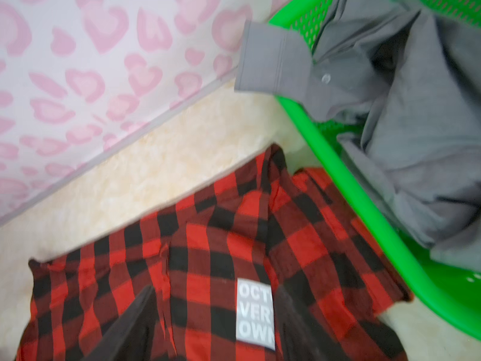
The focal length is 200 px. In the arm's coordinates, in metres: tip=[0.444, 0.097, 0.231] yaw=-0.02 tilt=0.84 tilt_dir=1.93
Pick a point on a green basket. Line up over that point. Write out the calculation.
Green basket: at (367, 203)
Going straight down, the gripper lands at: (269, 264)
Error right in the picture ≈ 0.103 m
Error up in the picture ≈ 0.056 m
Picture right, in the arm's axes = (cos(yaw), sin(yaw)) = (cos(-0.02), sin(-0.02)) = (1.000, -0.020)
Picture up, in the arm's axes = (-sin(yaw), cos(yaw)) = (0.020, 1.000)
Move = error right · picture right + error up · picture up = 0.103 · (1.000, -0.020) + 0.056 · (0.020, 1.000) = (0.104, 0.054) m
New position = tip + move = (0.444, 0.097) + (0.104, 0.054) = (0.548, 0.151) m
Length of the move = √(0.104² + 0.054²) = 0.117 m
Lined up before the move (within 0.02 m)? 0.117 ≥ 0.02, so no
